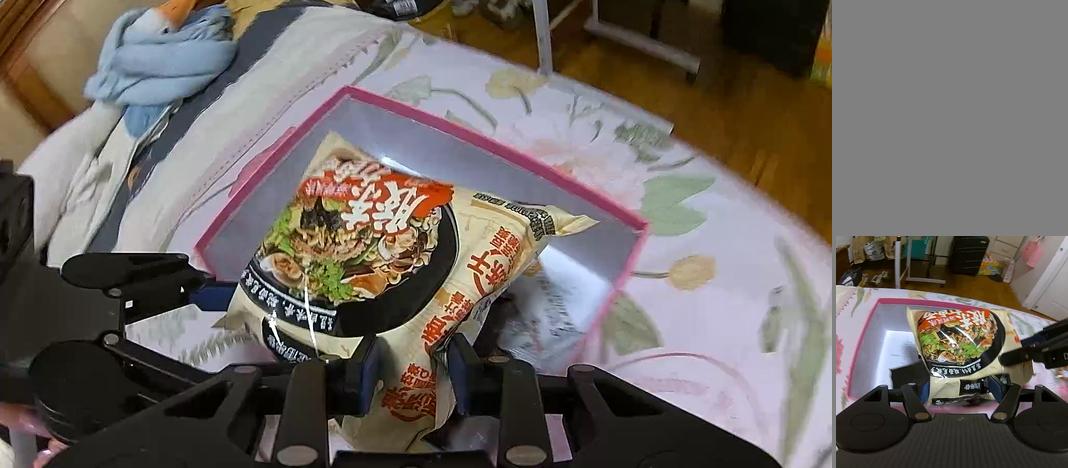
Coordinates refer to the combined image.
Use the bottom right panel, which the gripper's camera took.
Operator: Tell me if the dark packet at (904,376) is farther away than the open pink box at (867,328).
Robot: yes
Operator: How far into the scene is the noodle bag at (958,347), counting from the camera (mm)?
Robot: That's 149 mm.
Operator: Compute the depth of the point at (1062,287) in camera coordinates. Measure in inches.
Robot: That's 37.4 in.
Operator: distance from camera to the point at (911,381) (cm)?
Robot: Looks like 26.6 cm.
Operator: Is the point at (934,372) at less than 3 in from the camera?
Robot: no
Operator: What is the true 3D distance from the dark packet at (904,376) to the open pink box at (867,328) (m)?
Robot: 0.125 m or so.
